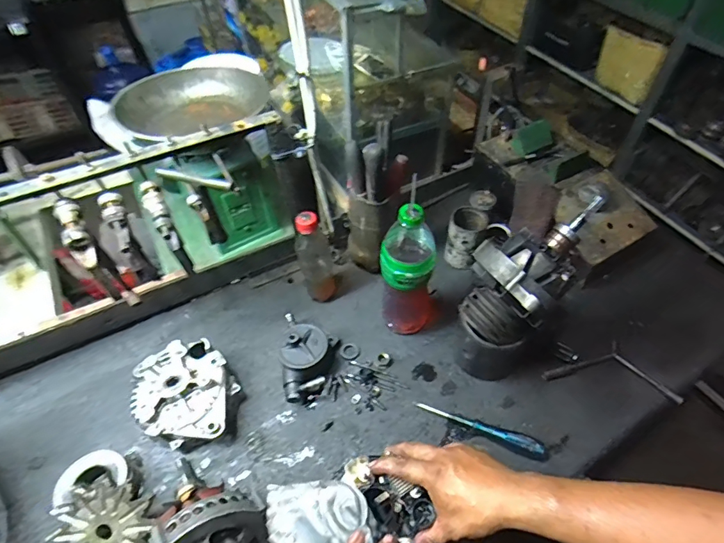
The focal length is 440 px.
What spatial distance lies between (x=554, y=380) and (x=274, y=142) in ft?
1.87

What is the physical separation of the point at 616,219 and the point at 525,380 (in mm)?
362

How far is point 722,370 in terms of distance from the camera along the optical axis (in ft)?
4.04

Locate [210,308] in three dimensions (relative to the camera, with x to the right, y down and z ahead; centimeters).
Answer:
(-26.5, 6.7, 81.7)

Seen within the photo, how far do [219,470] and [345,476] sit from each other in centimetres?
21.8

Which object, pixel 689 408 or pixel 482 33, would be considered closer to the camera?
pixel 689 408

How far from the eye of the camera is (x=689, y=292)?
773 millimetres

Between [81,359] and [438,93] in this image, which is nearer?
[81,359]

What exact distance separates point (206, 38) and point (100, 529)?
148.7cm

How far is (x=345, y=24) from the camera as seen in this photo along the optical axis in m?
0.66

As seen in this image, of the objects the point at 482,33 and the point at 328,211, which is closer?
the point at 328,211

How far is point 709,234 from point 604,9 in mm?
883

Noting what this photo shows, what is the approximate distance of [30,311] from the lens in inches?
36.30

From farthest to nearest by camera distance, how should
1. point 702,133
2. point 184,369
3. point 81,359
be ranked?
point 702,133, point 81,359, point 184,369

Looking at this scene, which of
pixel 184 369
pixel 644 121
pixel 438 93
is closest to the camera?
pixel 184 369

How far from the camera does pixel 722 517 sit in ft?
1.13

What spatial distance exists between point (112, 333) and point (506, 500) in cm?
68.4

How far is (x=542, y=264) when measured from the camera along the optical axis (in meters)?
0.54

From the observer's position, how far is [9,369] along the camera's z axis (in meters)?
0.76

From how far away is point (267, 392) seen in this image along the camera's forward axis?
2.337ft

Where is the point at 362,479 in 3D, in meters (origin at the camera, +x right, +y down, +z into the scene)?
(0.003, 0.253, 0.536)

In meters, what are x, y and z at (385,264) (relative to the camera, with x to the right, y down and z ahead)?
(0.036, -0.010, 0.621)

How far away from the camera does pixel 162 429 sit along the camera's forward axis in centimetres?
62.7
